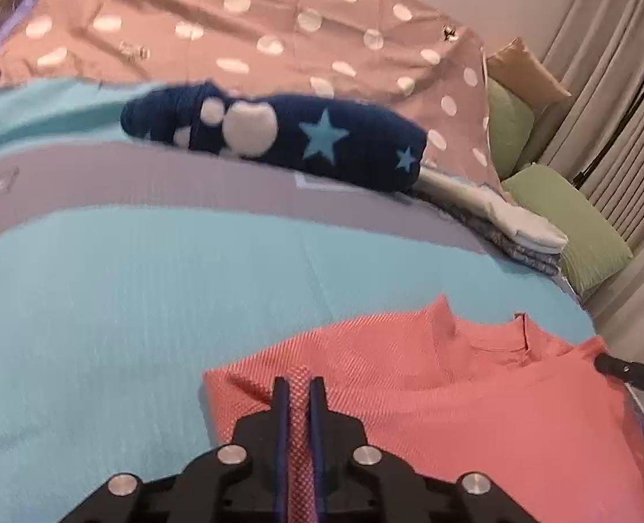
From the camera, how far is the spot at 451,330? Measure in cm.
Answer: 22.9 cm
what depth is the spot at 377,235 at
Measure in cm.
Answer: 29.8 cm
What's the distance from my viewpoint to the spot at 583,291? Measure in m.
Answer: 0.896 m
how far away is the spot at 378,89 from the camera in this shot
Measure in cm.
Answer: 85.4 cm
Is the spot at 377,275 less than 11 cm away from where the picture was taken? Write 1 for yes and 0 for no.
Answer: 0
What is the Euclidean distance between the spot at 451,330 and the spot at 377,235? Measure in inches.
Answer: 4.2 in
